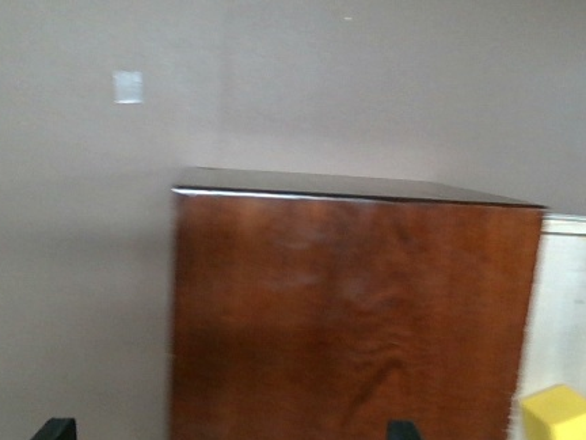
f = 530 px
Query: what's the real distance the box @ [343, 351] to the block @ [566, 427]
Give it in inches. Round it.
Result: Somewhere around 10 in.
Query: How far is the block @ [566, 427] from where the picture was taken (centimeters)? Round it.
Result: Around 46 cm.
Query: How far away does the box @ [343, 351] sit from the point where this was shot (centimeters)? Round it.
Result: The box @ [343, 351] sits about 36 cm away.
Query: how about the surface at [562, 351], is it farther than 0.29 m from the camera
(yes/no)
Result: Yes.
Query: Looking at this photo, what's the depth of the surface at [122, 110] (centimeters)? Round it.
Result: Approximately 51 cm.
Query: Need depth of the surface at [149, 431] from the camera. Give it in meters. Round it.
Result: 0.57 m, roughly.
